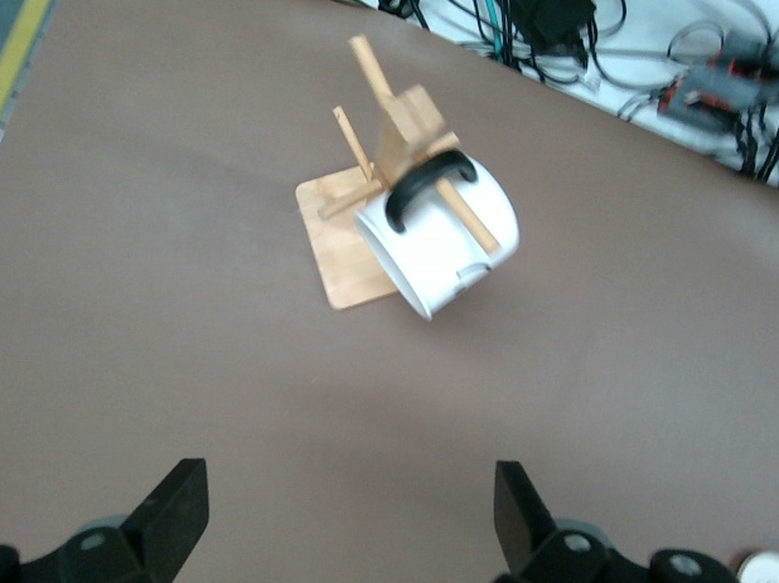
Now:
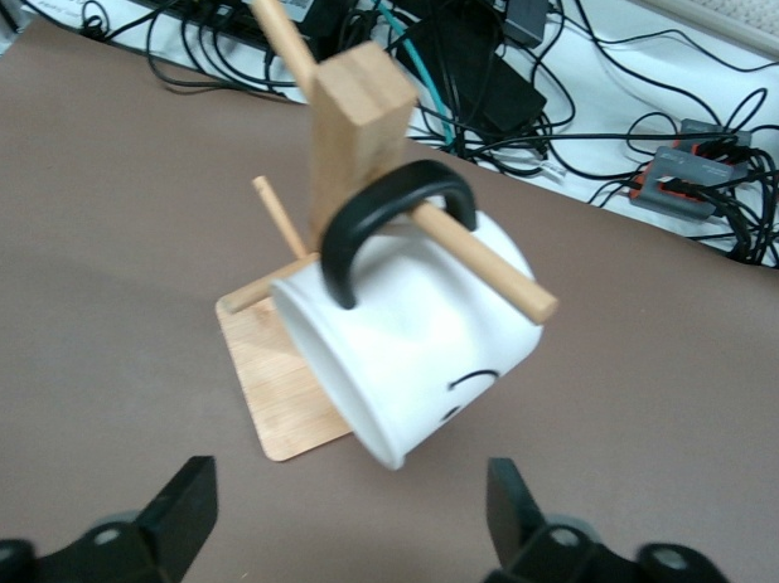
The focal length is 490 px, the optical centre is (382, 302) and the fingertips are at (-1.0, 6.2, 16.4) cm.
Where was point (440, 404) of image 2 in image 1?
[453, 285]
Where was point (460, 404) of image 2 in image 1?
[467, 285]
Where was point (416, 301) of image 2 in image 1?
[438, 228]
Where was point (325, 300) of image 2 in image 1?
[386, 227]
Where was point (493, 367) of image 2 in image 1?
[485, 262]
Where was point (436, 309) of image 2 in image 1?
[449, 232]
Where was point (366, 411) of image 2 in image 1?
[409, 287]
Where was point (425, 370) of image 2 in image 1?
[443, 266]
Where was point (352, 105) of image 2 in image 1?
[404, 129]
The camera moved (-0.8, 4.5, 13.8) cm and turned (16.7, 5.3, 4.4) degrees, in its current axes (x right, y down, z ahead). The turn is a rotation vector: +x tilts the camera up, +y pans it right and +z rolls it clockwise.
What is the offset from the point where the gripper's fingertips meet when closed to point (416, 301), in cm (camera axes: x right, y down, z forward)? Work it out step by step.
Same point in image 1: (438, 228)
Lens distortion: small
Without the rotation = (438, 228) rotated by (-16.7, -5.3, -4.4) degrees = (392, 370)
Disparity in y = 370 − 301 = 69 px
Pixels from centre = 370 − 302 = 68 px
Depth = (focal length × move down − pixels from centre × move ahead) ÷ disparity = (490 × 4.5 − 68 × 13.8) ÷ 69 = (2205 − 938.4) ÷ 69 = 1266.6 ÷ 69 = 18.4 cm
Right of the camera = (x − centre x) × depth ÷ focal length = (416 − 382) × 18.4 ÷ 490 = 1.3 cm
Down from the camera = (y − centre y) × depth ÷ focal length = (301 − 302) × 18.4 ÷ 490 = 0.0 cm
From the fingertips = (right, down, depth) − fingertips = (1.3, 0.0, 18.4) − (-1.0, 6.2, 16.4) = (2.3, -6.2, 2.0) cm
Would closing now pinch that exact spot? no
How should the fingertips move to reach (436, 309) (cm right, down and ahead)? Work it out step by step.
Same point in image 1: (449, 232)
Lens distortion: small
Without the rotation = (449, 232) rotated by (-16.7, -5.3, -4.4) degrees = (403, 373)
Disparity in y = 373 − 309 = 64 px
Pixels from centre = 373 − 302 = 71 px
Depth = (focal length × move down − pixels from centre × move ahead) ÷ disparity = (490 × 4.5 − 71 × 13.8) ÷ 64 = (2205 − 979.8) ÷ 64 = 1225.2 ÷ 64 = 19.1 cm
Right of the camera = (x − centre x) × depth ÷ focal length = (436 − 382) × 19.1 ÷ 490 = 2.1 cm
Down from the camera = (y − centre y) × depth ÷ focal length = (309 − 302) × 19.1 ÷ 490 = 0.3 cm
From the fingertips = (right, down, depth) − fingertips = (2.1, 0.3, 19.1) − (-1.0, 6.2, 16.4) = (3.1, -5.9, 2.7) cm
Would closing now pinch that exact spot? no
